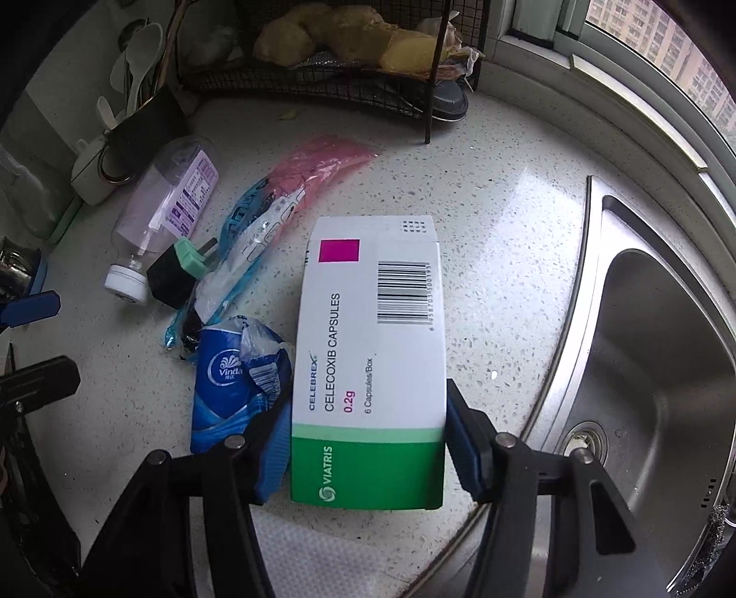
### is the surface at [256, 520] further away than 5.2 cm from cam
Yes

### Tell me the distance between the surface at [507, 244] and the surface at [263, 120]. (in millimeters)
I'd say 267 mm.

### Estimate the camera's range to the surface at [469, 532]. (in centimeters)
Roughly 10.8 cm from the viewpoint.

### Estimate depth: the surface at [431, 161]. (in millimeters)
Maybe 190 mm.

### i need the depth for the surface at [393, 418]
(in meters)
The camera is 0.090 m from the surface at [393, 418].

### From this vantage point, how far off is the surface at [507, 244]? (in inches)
6.5 in from the camera.

